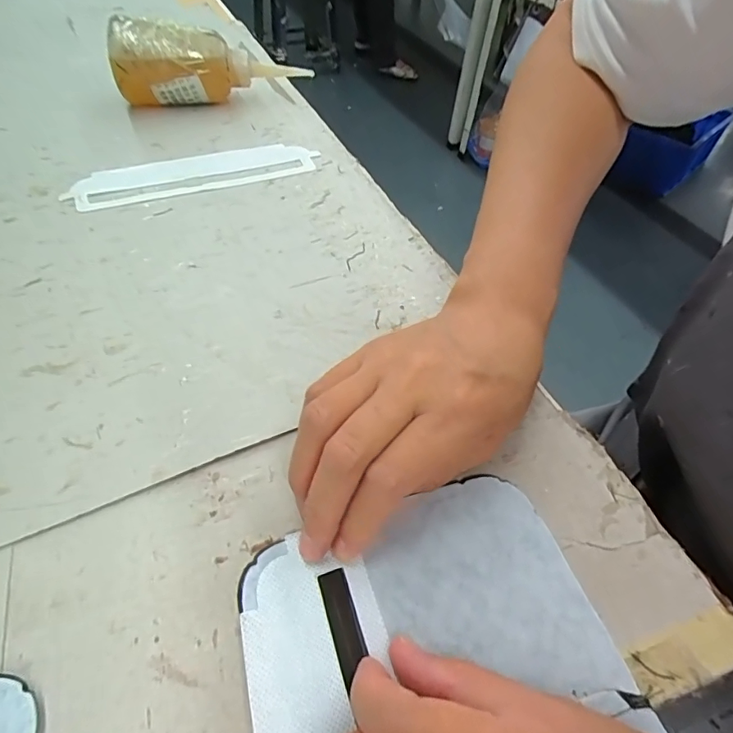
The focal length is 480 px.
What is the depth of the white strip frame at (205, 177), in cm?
38.0
